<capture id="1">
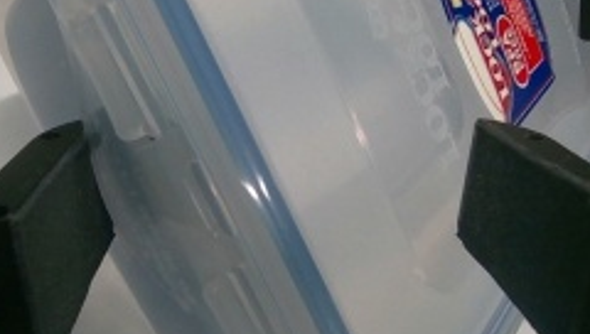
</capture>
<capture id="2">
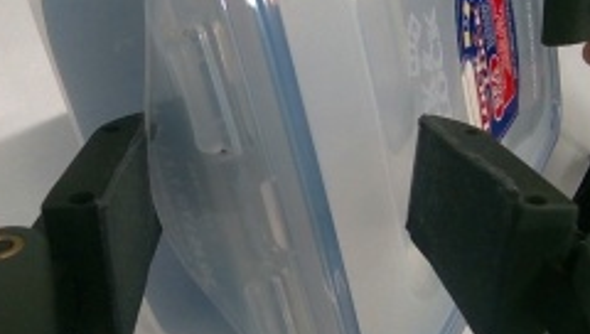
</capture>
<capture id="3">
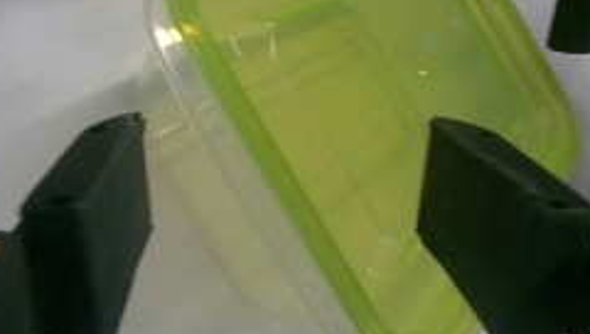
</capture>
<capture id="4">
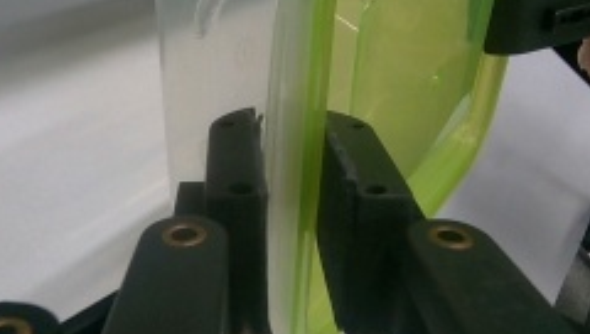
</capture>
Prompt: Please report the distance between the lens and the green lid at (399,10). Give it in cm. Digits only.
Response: 17.5

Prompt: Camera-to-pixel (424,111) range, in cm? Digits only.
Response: 20.5

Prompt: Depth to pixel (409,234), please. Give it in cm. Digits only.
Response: 7.8

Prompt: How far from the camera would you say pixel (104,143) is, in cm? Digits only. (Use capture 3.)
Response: 8.9

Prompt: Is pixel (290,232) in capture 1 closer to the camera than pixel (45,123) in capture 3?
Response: yes

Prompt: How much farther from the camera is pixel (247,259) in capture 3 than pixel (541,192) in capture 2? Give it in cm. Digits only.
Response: 7.3

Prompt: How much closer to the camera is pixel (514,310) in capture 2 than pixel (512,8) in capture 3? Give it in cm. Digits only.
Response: 11.6

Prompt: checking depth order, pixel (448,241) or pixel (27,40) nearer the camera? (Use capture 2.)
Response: pixel (448,241)

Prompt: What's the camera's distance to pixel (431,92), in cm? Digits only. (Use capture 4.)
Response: 20.3

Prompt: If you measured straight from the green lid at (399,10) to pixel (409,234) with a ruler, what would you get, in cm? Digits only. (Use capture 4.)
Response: 11.6

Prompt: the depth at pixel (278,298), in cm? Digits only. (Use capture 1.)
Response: 7.9

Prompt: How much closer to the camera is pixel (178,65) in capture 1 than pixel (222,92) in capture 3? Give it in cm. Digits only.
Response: 2.5

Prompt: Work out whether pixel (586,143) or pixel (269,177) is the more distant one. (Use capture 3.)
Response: pixel (586,143)

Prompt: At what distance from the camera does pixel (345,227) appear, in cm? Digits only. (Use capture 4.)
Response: 8.7

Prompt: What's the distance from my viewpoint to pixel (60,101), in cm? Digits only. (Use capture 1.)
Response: 9.6

